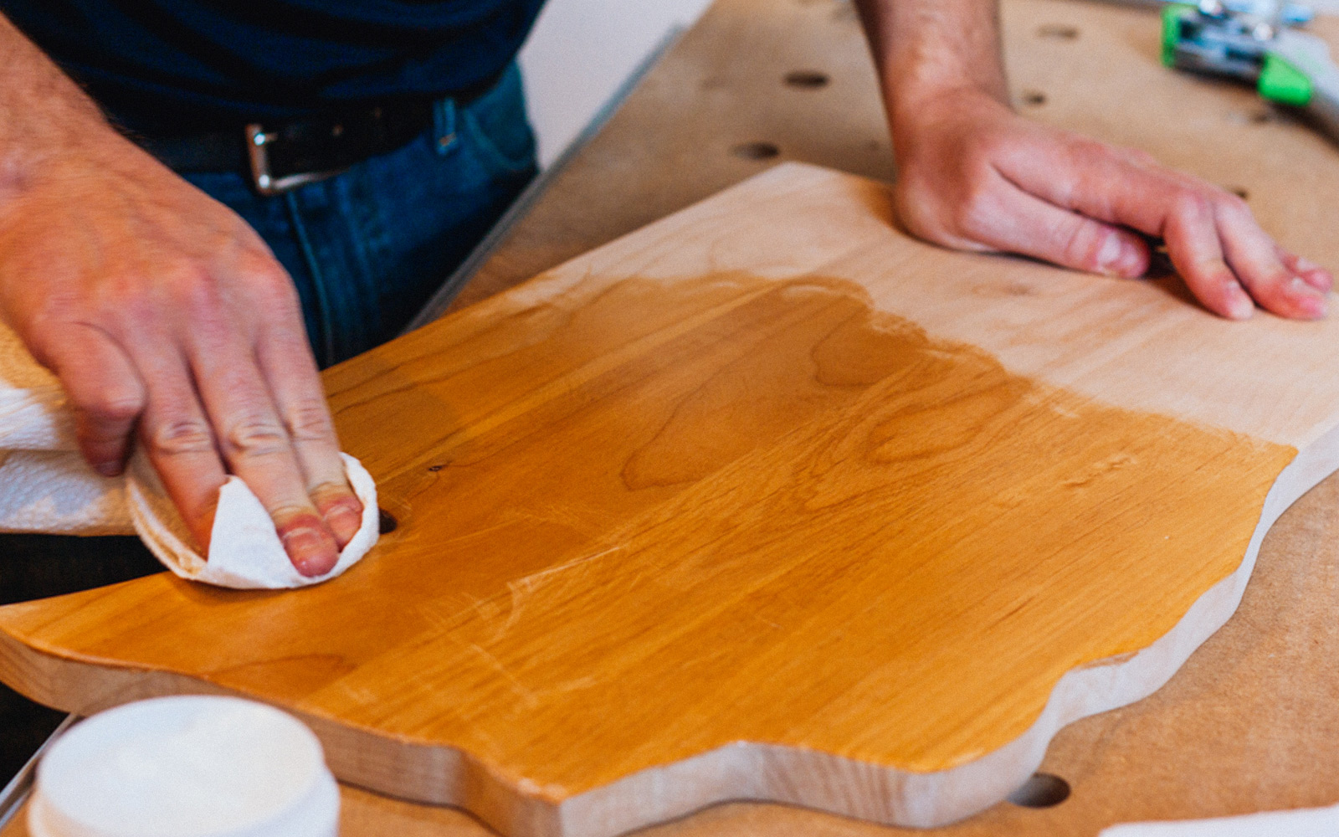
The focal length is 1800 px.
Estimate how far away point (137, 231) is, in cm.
78.1
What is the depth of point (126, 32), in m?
0.97
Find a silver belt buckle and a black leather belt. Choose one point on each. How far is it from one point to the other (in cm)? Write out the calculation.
Silver belt buckle: at (263, 165), depth ≈ 103.2 cm
Black leather belt: at (303, 142), depth ≈ 104.4 cm
Offset in the image plane ≈ 2.5 cm
Depth offset = 104.4 - 103.2 = 1.2 cm
Distance = √(offset in the image plane² + depth offset²) = √(2.5² + 1.2²) = 2.8 cm
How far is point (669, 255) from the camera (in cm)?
97.5
